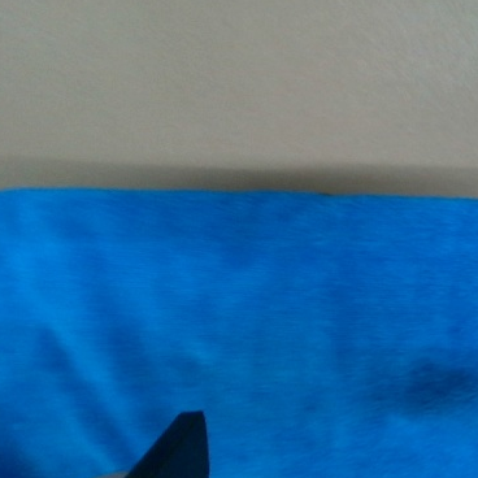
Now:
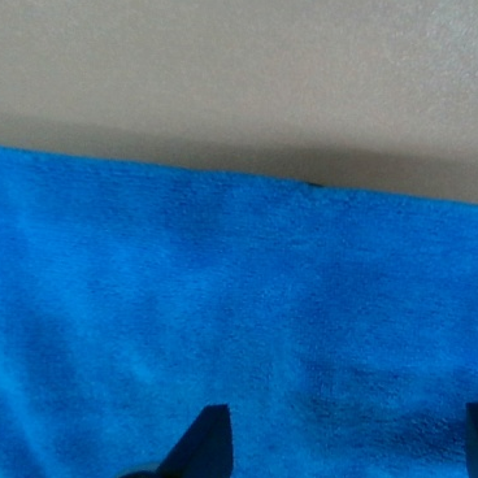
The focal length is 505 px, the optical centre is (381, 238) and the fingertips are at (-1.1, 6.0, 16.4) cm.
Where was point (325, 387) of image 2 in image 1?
[348, 352]
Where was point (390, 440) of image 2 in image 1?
[404, 392]
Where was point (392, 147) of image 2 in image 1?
[383, 160]
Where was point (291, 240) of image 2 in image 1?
[312, 239]
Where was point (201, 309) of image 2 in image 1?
[247, 300]
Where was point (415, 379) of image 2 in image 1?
[418, 340]
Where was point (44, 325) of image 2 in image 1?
[124, 324]
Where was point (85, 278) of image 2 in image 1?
[153, 284]
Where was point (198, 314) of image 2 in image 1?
[244, 305]
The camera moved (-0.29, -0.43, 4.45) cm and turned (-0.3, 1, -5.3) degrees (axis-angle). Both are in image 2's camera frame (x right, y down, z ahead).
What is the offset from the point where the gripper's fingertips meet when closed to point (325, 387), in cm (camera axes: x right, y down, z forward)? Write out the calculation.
Match in image 1: (348, 352)
Lens distortion: small
Corrected for the turn = (348, 352) rotated by (0.3, -1, 5.3) degrees = (329, 345)
Disparity in y = 345 - 387 = -42 px
Pixels from centre = 345 - 238 = 107 px
Depth = (focal length * move down - pixels from centre * move ahead) / disparity = (505 * (-0.43) - 107 * 4.45) / (-42) = (-217.15 - 476.15) / (-42) = -693.3 / (-42) = 16.5 cm
Right of the camera = (x - centre x) * depth / focal length = (325 - 381) * 16.5 / 505 = -1.8 cm
Down from the camera = (y - centre y) * depth / focal length = (387 - 238) * 16.5 / 505 = 4.9 cm
From the fingertips = (right, down, depth) - fingertips = (-1.8, 4.9, 16.5) - (-1.1, 6.0, 16.4) = (-0.7, -1.1, 0.1) cm
Between the fingers? maybe
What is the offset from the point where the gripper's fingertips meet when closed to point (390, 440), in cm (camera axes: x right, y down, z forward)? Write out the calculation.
Match in image 1: (404, 392)
Lens distortion: small
Corrected for the turn = (404, 392) rotated by (0.3, -1, 5.3) degrees = (381, 390)
Disparity in y = 390 - 440 = -50 px
Pixels from centre = 390 - 238 = 152 px
Depth = (focal length * move down - pixels from centre * move ahead) / disparity = (505 * (-0.43) - 152 * 4.45) / (-50) = (-217.15 - 676.4) / (-50) = -893.55 / (-50) = 17.9 cm
Right of the camera = (x - centre x) * depth / focal length = (390 - 381) * 17.9 / 505 = 0.3 cm
Down from the camera = (y - centre y) * depth / focal length = (440 - 238) * 17.9 / 505 = 7.2 cm
From the fingertips = (right, down, depth) - fingertips = (0.3, 7.2, 17.9) - (-1.1, 6.0, 16.4) = (1.4, 1.2, 1.5) cm
Between the fingers? maybe
